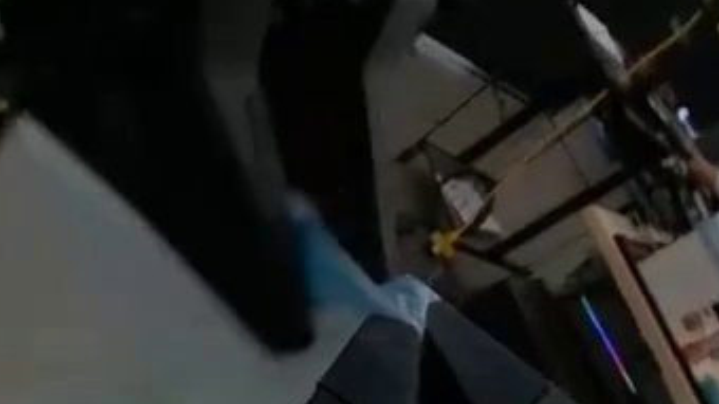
Q1. How far is pixel <208, 221> from me, looking through this camera?
A1. 14.1 cm

Q2. whats closer to the camera pixel <256, 242> or pixel <544, 392>
A2. pixel <544, 392>

Q3. What's the depth to pixel <216, 267>?
A3. 13.9 cm

Q4. I'd like to know the distance between pixel <256, 242> and pixel <352, 398>.
A4. 7.2 cm

Q5. Say the depth of pixel <352, 398>.
A5. 6.8 cm

